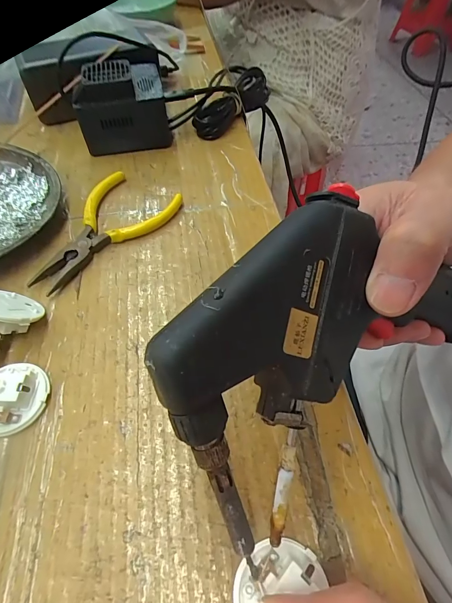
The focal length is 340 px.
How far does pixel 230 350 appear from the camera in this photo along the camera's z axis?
111 mm

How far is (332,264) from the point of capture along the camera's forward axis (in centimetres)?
13.4

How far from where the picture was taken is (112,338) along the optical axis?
20.5 cm

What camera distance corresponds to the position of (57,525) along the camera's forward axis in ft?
0.495

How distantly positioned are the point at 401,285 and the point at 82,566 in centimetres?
17.8

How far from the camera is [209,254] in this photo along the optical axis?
0.246m

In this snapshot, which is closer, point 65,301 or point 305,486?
point 305,486

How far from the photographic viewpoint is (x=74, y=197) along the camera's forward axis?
27.4 centimetres

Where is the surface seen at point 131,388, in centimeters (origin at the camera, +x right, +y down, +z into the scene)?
(-5.2, 4.9, 18.7)

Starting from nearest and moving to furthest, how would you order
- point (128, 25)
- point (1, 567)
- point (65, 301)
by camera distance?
point (1, 567)
point (65, 301)
point (128, 25)

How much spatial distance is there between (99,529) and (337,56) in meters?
0.827

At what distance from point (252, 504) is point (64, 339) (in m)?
0.140

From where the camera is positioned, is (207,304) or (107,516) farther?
(107,516)

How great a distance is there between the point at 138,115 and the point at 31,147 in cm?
11.5

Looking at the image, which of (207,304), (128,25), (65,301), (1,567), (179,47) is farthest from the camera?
(179,47)

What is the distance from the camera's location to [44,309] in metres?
0.213

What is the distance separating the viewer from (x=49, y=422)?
0.576ft

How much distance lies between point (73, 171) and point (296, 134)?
0.549 metres

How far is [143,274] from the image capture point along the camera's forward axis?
233 mm

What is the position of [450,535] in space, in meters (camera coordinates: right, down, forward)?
(0.163, 0.170, 0.244)

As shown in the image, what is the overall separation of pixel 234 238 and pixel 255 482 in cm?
16.4

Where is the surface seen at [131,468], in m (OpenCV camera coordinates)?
(-0.046, 0.082, 0.164)

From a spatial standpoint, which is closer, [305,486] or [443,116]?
[305,486]
